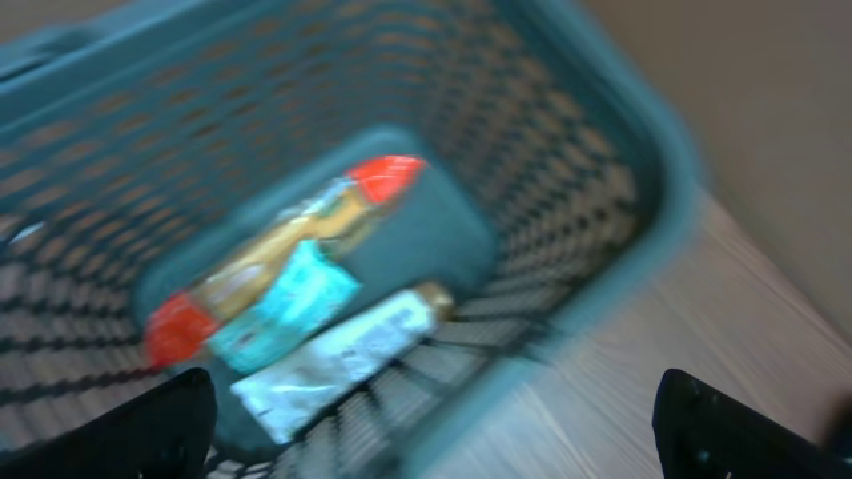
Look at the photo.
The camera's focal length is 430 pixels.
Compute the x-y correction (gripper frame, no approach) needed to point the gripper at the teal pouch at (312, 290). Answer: 4.4 inches left / 6.2 inches down
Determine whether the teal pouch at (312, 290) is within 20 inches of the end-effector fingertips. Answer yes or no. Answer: yes
